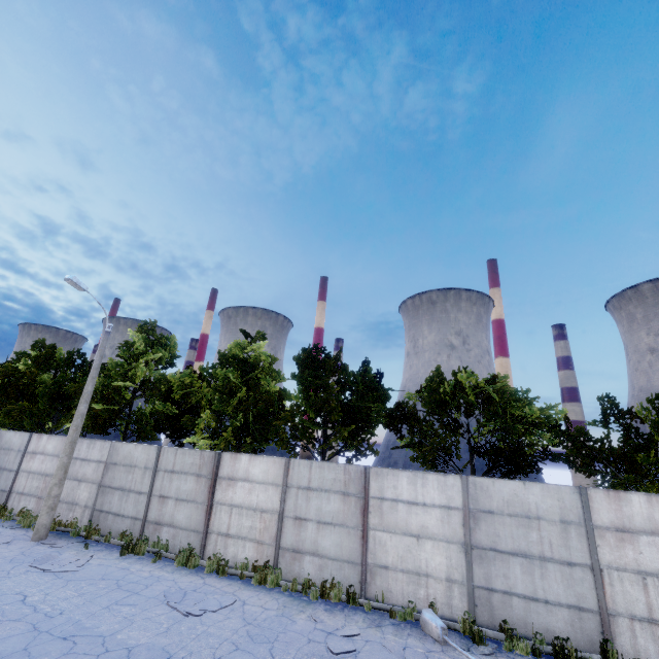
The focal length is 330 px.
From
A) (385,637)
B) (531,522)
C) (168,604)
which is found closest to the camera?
(385,637)

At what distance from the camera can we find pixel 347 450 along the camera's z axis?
1733 cm

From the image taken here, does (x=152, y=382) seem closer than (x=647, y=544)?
No

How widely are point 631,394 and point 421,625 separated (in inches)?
3567

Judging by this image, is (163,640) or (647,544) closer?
(163,640)

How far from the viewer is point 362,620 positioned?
8.71 m

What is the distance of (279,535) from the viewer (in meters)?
11.3

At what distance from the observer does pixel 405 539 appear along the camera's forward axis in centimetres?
1006

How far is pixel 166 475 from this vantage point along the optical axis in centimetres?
1361

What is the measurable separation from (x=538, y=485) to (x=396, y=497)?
407cm

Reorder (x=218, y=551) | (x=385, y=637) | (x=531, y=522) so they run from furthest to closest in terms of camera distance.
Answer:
(x=218, y=551) > (x=531, y=522) > (x=385, y=637)

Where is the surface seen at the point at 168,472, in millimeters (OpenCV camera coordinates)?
(-6663, 5897, 13625)

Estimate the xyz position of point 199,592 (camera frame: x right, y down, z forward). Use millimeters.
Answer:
(-3755, 7585, 9500)

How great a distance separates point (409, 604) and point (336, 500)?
3.40 meters

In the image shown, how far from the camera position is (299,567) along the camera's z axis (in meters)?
10.8

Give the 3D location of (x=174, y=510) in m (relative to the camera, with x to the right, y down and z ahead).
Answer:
(-6.11, 7.12, 12.98)

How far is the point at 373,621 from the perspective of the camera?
870 cm

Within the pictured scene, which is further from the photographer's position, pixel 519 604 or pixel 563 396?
pixel 563 396

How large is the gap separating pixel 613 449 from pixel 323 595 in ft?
40.6

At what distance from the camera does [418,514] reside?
10.2 meters

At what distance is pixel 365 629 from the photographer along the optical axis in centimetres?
827

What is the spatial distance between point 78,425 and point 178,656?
1095 centimetres

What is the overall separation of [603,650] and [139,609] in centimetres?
1122
